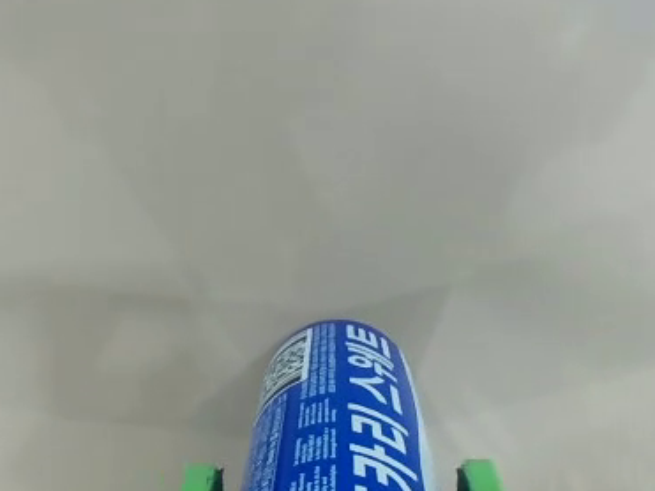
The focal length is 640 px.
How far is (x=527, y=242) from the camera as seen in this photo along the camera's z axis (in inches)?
8.47

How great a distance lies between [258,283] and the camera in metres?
0.216

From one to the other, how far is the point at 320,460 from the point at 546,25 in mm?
157

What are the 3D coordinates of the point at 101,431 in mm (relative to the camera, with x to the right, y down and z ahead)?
(-87, 70, 228)

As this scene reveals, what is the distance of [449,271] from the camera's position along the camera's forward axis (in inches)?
8.55

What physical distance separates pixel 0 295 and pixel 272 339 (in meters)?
0.103

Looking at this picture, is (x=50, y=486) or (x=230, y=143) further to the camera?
(x=50, y=486)

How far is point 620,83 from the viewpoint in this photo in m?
0.203

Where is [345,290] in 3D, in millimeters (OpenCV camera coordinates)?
(6, 15, 218)

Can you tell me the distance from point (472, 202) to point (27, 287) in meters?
0.159

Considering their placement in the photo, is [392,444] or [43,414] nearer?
[392,444]

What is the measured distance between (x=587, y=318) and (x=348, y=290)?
0.292ft

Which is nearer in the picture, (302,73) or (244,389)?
(302,73)

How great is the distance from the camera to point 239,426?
0.229m

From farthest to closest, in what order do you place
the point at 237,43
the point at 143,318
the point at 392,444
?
the point at 143,318, the point at 237,43, the point at 392,444

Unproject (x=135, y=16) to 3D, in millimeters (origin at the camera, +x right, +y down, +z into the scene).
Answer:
(-62, -76, 195)

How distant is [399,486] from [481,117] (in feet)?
0.423

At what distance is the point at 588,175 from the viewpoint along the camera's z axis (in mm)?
210

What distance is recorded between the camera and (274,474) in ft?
0.418

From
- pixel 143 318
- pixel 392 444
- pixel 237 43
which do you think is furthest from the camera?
pixel 143 318

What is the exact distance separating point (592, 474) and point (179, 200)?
0.638 ft

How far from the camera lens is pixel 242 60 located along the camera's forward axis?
20.0 cm

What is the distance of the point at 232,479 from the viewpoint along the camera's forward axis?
234 mm
